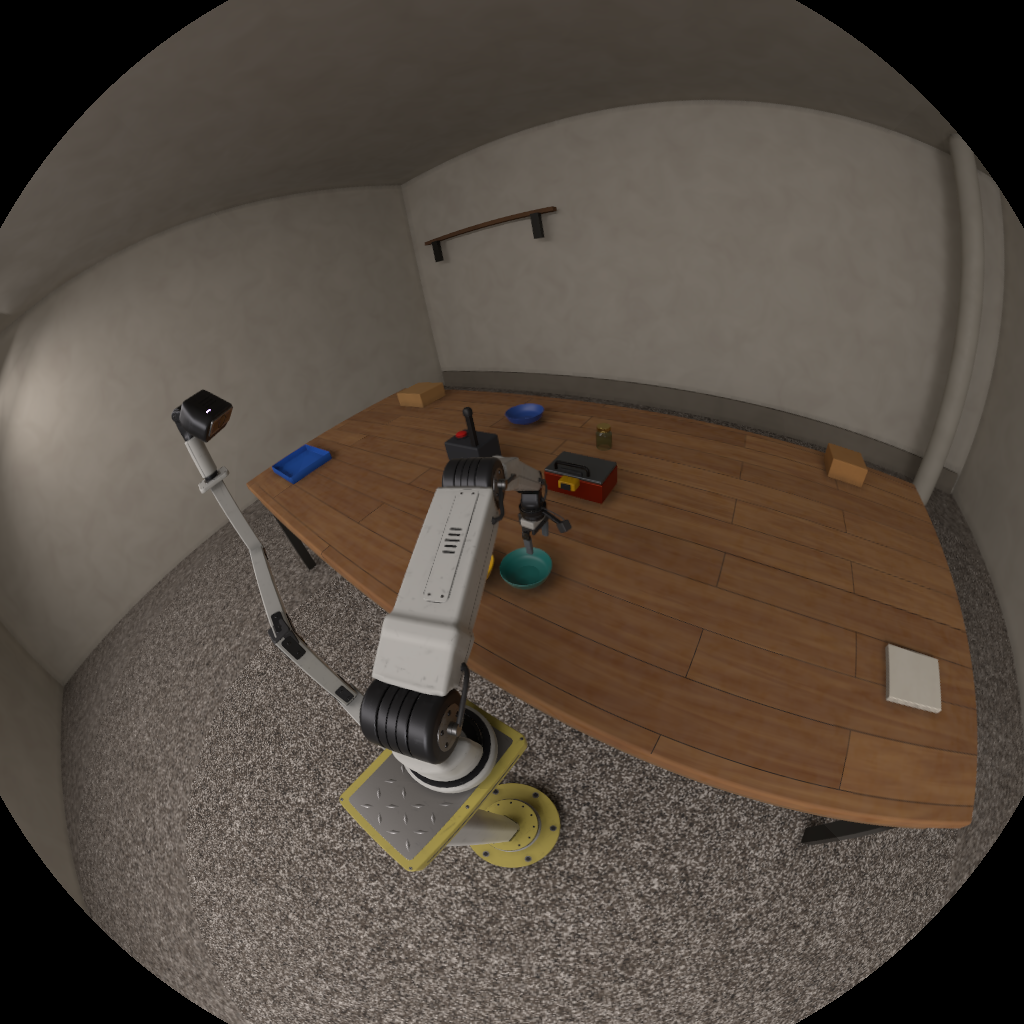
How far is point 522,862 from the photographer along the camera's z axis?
0.812 metres

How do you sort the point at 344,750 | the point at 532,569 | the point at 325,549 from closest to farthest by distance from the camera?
the point at 532,569, the point at 325,549, the point at 344,750

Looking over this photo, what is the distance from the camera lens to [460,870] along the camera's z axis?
2.696ft

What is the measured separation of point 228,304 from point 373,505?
11.364ft

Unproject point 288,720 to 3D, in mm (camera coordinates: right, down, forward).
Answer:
(-1183, 1104, 1376)

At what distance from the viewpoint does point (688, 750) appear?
1.673 feet

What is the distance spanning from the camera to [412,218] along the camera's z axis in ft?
12.079

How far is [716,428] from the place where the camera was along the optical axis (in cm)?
145.1

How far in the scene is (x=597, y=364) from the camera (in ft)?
12.305

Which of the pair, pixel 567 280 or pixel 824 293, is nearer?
pixel 824 293

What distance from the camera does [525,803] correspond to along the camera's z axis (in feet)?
3.177

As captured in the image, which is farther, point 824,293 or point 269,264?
point 269,264

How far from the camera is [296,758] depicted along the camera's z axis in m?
1.206

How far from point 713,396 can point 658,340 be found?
81.4cm

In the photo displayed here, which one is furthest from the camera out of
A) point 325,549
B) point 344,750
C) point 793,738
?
point 344,750

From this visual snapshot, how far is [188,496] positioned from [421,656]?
4.164 metres

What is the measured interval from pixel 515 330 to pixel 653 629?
4227mm

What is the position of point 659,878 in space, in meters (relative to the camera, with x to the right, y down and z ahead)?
(0.528, 1.311, 0.685)

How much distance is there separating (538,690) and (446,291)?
5.085 metres

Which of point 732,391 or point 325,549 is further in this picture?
point 732,391

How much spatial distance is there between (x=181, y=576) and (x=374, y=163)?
5004mm

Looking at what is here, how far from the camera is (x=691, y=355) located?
303.4 cm

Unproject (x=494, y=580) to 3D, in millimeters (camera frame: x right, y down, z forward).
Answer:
(-48, 188, 953)
